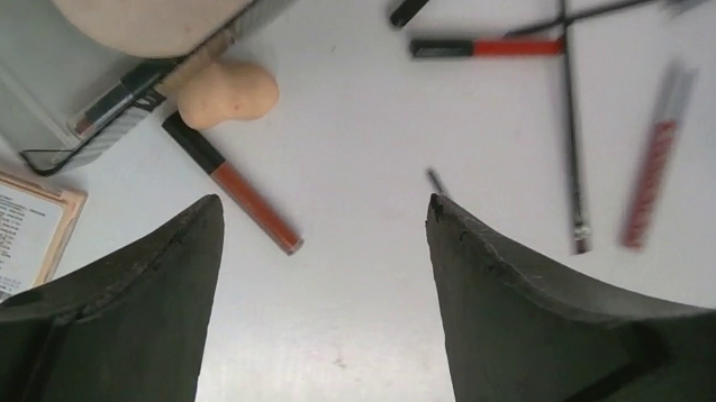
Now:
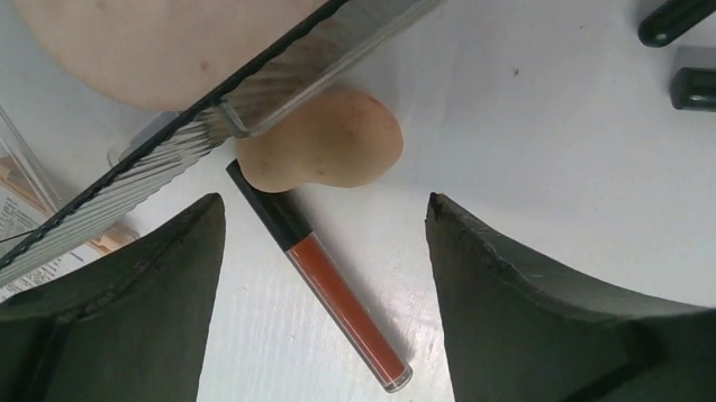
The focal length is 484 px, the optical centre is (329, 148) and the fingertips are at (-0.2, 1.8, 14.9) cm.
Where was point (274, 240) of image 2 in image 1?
[200, 167]
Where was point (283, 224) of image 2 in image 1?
[207, 153]
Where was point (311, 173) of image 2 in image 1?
[230, 109]
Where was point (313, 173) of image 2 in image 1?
[231, 109]
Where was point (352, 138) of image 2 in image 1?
[254, 86]
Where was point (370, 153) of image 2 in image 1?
[264, 96]
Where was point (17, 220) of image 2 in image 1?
out of view
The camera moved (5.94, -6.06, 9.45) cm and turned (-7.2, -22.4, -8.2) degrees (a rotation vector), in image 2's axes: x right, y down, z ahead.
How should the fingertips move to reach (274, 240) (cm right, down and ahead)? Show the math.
In image 1: (200, 167)
Lens distortion: small
Corrected for the turn = (200, 167) rotated by (7.2, 22.4, 8.2) degrees = (395, 101)
Disparity in y = 101 − 240 = -139 px
Pixels from centre = 101 − 148 = -47 px
Depth = (focal length × move down − pixels from centre × move ahead) / disparity = (484 × (-6.06) − (-47) × 9.45) / (-139) = (-2933.04 − (-444.15)) / (-139) = -2488.89 / (-139) = 17.9 cm
Right of the camera = (x − centre x) × depth / focal length = (274 − 329) × 17.9 / 484 = -2.0 cm
Down from the camera = (y − centre y) × depth / focal length = (240 − 148) × 17.9 / 484 = 3.4 cm
Offset = (right, down, depth) − fingertips = (-2.0, 3.4, 17.9) − (-0.2, 1.8, 14.9) = (-1.8, 1.6, 3.0) cm
Is that point where the fingertips would close? no
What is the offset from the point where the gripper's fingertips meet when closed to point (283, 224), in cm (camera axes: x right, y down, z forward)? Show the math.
In image 1: (207, 153)
Lens distortion: small
Corrected for the turn = (207, 153) rotated by (7.2, 22.4, 8.2) degrees = (404, 88)
Disparity in y = 88 − 224 = -136 px
Pixels from centre = 88 − 148 = -60 px
Depth = (focal length × move down − pixels from centre × move ahead) / disparity = (484 × (-6.06) − (-60) × 9.45) / (-136) = (-2933.04 − (-567)) / (-136) = -2366.04 / (-136) = 17.4 cm
Right of the camera = (x − centre x) × depth / focal length = (283 − 329) × 17.4 / 484 = -1.7 cm
Down from the camera = (y − centre y) × depth / focal length = (224 − 148) × 17.4 / 484 = 2.7 cm
Offset = (right, down, depth) − fingertips = (-1.7, 2.7, 17.4) − (-0.2, 1.8, 14.9) = (-1.5, 0.9, 2.5) cm
Is that point where the fingertips would close? no
